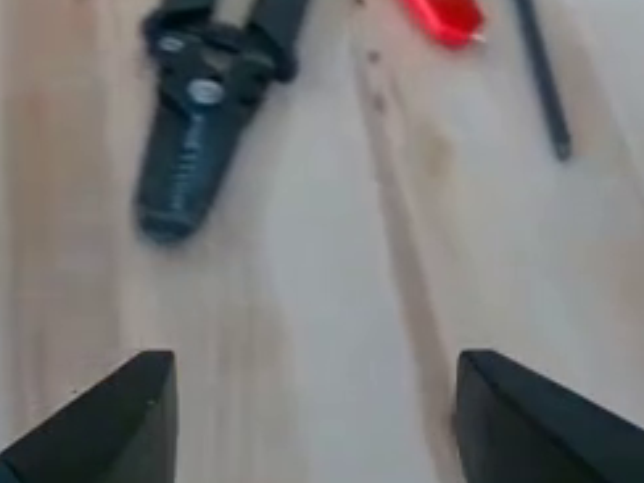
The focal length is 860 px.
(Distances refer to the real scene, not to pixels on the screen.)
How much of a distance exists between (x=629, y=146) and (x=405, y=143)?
0.083 meters

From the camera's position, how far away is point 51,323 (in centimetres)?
21.4

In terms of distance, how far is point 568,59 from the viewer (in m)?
0.319

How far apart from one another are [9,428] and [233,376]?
57 mm

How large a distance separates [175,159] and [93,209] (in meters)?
0.027

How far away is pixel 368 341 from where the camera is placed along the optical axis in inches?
9.31

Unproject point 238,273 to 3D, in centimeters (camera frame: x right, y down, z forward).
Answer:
(-2.3, 0.9, 23.6)

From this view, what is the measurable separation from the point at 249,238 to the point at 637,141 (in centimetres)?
14.8

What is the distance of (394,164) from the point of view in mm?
271

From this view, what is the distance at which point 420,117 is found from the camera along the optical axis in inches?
11.22

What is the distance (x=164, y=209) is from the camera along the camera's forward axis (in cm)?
23.2

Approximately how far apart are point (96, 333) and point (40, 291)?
1.9cm

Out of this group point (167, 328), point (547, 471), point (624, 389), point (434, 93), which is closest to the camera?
point (547, 471)

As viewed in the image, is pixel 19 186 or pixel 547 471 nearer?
pixel 547 471

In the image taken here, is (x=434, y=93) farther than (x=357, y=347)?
Yes

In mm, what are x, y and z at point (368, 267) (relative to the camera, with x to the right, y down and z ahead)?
(13, 8, 249)

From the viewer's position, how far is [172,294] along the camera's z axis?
227mm

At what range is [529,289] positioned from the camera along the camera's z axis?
260 millimetres

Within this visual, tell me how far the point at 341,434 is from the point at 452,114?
12.1cm

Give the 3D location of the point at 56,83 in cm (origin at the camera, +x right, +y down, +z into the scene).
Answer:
(-8.1, -4.8, 25.3)

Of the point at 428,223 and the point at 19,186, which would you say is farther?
the point at 428,223

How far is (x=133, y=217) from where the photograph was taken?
0.775 ft

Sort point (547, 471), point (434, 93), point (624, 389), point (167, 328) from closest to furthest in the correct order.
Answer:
point (547, 471), point (167, 328), point (624, 389), point (434, 93)
